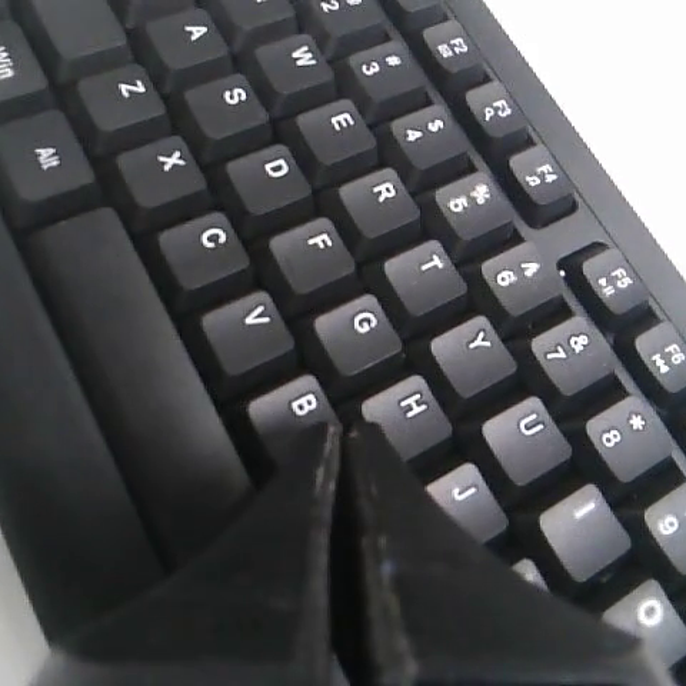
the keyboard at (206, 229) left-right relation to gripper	left
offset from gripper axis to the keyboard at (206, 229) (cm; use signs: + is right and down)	-3, -4
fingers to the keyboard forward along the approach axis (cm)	4
